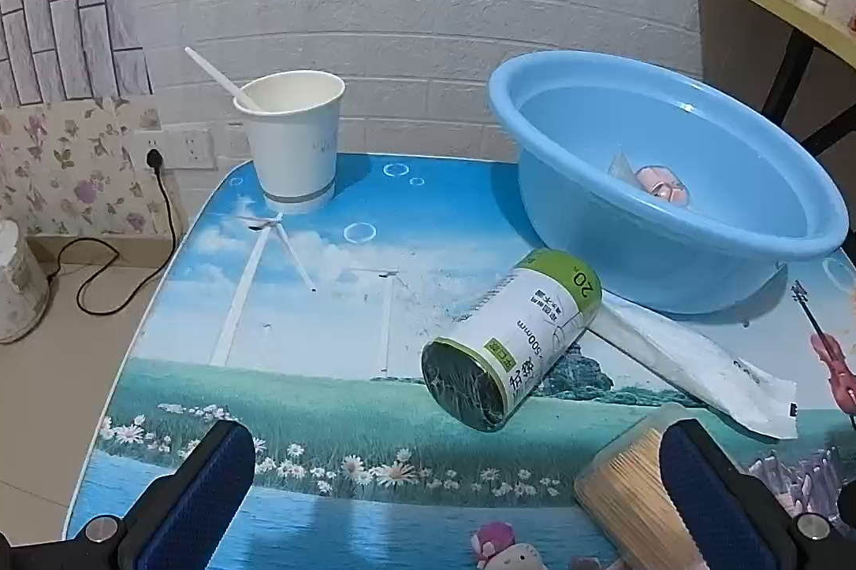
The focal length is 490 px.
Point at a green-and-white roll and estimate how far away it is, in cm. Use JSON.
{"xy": [495, 355], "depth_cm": 19.4}
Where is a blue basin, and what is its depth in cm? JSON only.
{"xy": [762, 209], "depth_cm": 32.5}
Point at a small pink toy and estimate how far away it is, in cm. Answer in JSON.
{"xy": [495, 536], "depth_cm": 17.0}
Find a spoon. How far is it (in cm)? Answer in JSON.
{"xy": [228, 85], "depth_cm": 26.5}
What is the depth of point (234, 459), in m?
0.091
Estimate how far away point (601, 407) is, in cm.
23.5
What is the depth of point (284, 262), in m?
0.287
